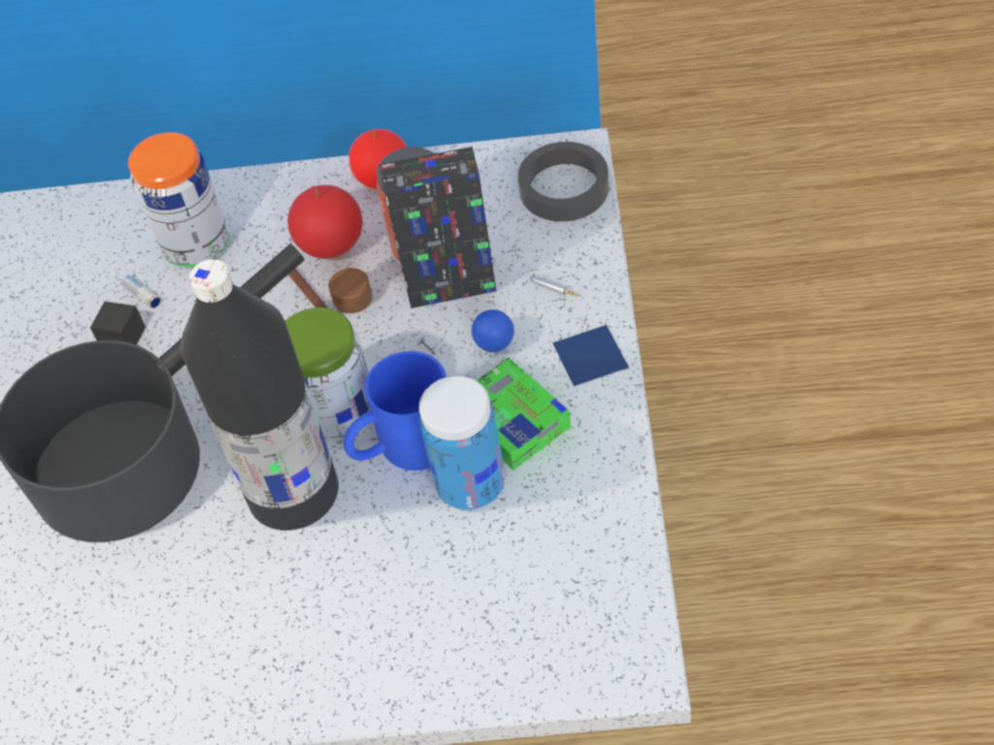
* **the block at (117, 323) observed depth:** 1.5m.
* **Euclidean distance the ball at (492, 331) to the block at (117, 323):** 0.4m.
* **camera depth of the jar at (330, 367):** 1.3m.
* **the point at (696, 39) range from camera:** 2.9m.
